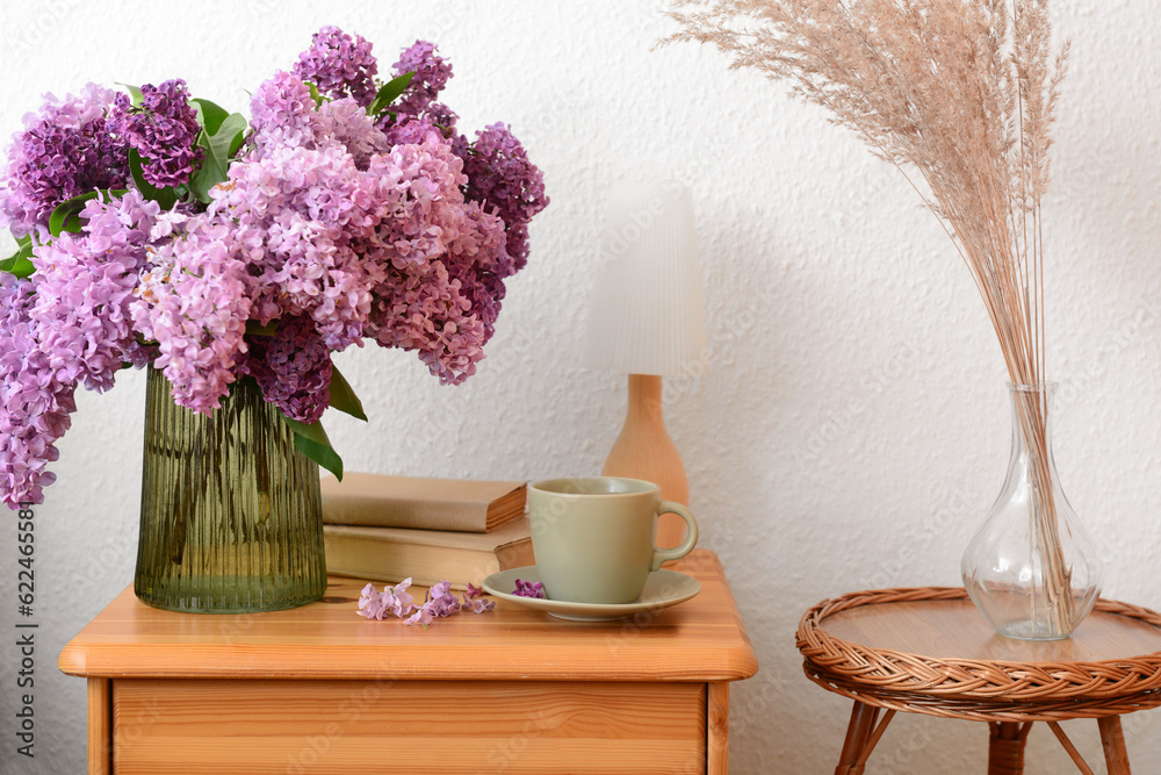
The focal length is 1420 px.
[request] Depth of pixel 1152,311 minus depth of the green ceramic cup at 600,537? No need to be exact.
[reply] Approx. 14 inches.
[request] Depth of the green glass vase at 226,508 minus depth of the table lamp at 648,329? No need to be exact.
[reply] Approx. -7 inches.
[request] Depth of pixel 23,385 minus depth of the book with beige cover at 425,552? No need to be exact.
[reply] Approx. -7 inches.
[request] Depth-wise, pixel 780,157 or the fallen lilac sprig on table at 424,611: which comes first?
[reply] The fallen lilac sprig on table at 424,611.
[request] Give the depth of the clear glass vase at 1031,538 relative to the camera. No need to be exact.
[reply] Approx. 45 inches.
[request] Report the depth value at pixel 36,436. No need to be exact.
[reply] Approx. 38 inches.
